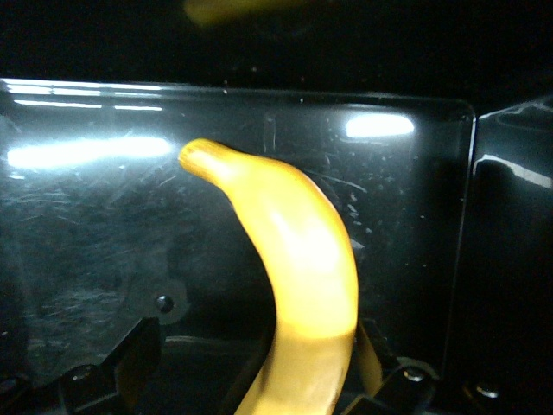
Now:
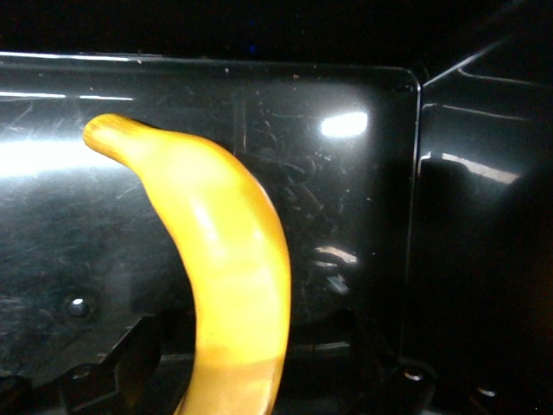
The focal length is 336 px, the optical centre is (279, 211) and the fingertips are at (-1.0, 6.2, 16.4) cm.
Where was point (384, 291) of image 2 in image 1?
[431, 299]
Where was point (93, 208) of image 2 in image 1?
[180, 218]
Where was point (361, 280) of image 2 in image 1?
[412, 289]
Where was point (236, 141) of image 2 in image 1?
[306, 162]
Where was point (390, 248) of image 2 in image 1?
[440, 261]
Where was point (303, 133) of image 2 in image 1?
[367, 157]
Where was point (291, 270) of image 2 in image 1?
[358, 280]
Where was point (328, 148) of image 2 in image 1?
[388, 170]
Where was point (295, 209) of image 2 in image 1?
[356, 224]
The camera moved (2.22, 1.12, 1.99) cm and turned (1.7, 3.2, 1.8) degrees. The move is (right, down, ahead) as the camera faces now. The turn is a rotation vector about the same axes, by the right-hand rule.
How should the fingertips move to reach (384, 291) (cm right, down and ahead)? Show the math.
Same point in image 1: (431, 299)
Lens distortion: small
Without the rotation = (431, 299) rotated by (-1.7, -3.2, -1.8) degrees = (413, 303)
Parallax in x = 413 - 384 = 29 px
Pixels from centre = 413 - 279 = 134 px
Depth = (focal length * move right - pixels from centre * move ahead) / parallax = (336 * 2.22 - 134 * 1.99) / 29 = (745.92 - 266.66) / 29 = 479.26 / 29 = 16.5 cm
Right of the camera = (x - centre x) * depth / focal length = (384 - 279) * 16.5 / 336 = 5.2 cm
Down from the camera = (y - centre y) * depth / focal length = (291 - 211) * 16.5 / 336 = 3.9 cm
Offset = (right, down, depth) - fingertips = (5.2, 3.9, 16.5) - (-1.0, 6.2, 16.4) = (6.2, -2.3, 0.1) cm
Between the fingers? no
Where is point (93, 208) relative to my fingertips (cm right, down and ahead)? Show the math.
Same point in image 1: (180, 218)
Lens distortion: small
Without the rotation = (180, 218) rotated by (-1.7, -3.2, -1.8) degrees = (160, 232)
Parallax in x = 160 - 93 = 67 px
Pixels from centre = 160 - 279 = -119 px
Depth = (focal length * move right - pixels from centre * move ahead) / parallax = (336 * 2.22 - (-119) * 1.99) / 67 = (745.92 - (-236.81)) / 67 = 982.73 / 67 = 14.7 cm
Right of the camera = (x - centre x) * depth / focal length = (93 - 279) * 14.7 / 336 = -8.1 cm
Down from the camera = (y - centre y) * depth / focal length = (208 - 211) * 14.7 / 336 = -0.1 cm
Offset = (right, down, depth) - fingertips = (-8.1, -0.1, 14.7) - (-1.0, 6.2, 16.4) = (-7.1, -6.3, -1.7) cm
Between the fingers? no
